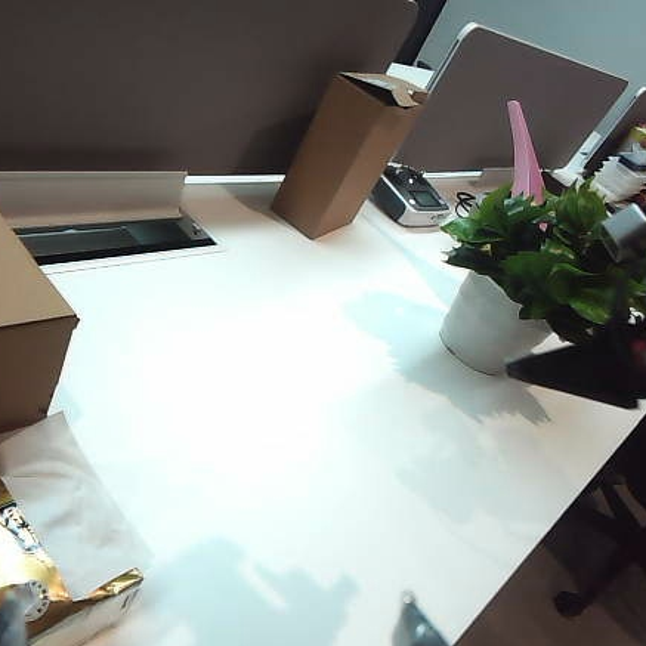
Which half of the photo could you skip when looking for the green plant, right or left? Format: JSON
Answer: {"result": "left"}
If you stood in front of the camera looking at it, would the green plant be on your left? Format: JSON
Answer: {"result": "yes"}
